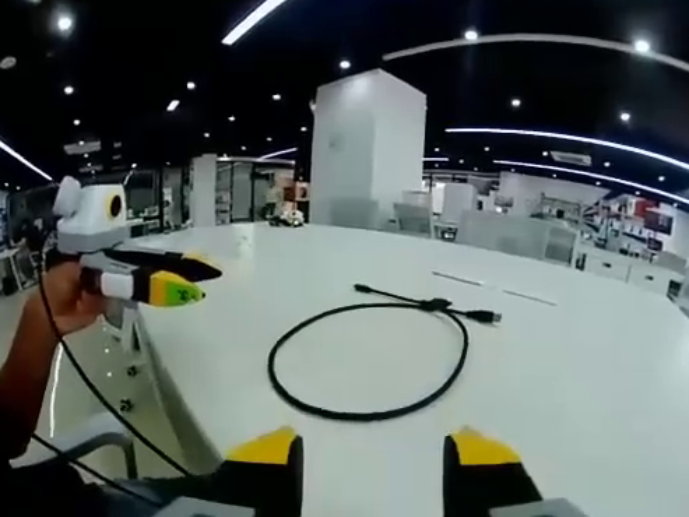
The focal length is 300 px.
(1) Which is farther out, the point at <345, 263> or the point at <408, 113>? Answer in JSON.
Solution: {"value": "point at <408, 113>"}
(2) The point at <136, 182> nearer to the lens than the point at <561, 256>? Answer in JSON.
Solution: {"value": false}
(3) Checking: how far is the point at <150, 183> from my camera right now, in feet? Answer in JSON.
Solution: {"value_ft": 18.8}
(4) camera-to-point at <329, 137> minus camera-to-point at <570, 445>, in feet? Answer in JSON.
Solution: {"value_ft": 10.6}
